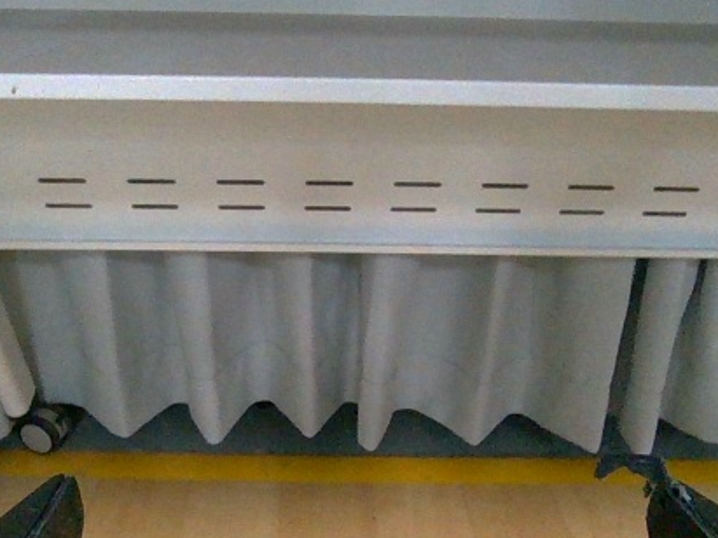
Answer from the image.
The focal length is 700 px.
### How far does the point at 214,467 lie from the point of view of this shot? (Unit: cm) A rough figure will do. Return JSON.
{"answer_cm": 87}

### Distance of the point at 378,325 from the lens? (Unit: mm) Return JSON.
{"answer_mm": 850}

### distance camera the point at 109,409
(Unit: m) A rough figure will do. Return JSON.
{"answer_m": 0.85}

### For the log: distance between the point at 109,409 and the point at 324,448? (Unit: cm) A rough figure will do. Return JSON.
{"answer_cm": 29}

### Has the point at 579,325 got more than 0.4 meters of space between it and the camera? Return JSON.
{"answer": true}

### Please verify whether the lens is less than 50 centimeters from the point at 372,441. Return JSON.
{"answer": false}

